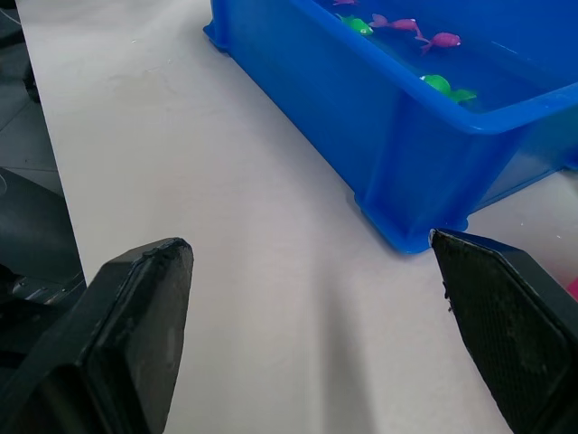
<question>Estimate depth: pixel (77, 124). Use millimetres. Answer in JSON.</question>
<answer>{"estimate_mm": 265}</answer>
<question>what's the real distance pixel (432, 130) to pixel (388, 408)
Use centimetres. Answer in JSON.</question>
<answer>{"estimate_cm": 11.5}</answer>
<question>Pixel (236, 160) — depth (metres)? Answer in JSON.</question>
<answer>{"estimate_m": 0.239}</answer>
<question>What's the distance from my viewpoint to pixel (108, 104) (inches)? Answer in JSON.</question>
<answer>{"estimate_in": 11.0}</answer>
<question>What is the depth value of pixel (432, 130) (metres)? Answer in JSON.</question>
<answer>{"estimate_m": 0.144}</answer>
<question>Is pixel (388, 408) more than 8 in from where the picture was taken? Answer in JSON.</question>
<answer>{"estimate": false}</answer>
